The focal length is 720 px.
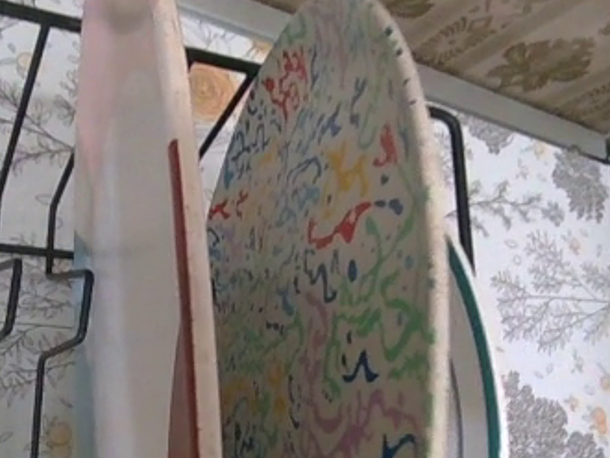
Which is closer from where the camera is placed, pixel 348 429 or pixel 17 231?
pixel 348 429

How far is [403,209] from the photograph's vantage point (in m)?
0.121

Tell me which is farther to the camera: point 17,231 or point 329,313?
point 17,231

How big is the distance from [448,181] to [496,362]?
31.4cm

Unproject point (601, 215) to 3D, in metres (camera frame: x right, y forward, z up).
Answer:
(0.214, 0.564, 0.009)

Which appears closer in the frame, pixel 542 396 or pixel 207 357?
pixel 207 357

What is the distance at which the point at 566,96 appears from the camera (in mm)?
573

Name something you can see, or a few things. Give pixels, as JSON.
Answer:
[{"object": "pink-and-red plate", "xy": [137, 222]}]

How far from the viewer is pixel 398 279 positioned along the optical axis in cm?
11.8

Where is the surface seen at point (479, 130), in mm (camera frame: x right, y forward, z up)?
(116, 512, 66)

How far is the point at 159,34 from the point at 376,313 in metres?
0.059

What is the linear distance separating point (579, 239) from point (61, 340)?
1.248 feet

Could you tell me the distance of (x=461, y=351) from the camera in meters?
0.193

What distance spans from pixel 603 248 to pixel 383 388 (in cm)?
48.4

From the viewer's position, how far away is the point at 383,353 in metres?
0.117

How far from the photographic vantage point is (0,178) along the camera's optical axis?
0.961ft

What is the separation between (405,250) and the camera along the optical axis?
0.117 m

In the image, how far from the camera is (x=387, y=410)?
113mm
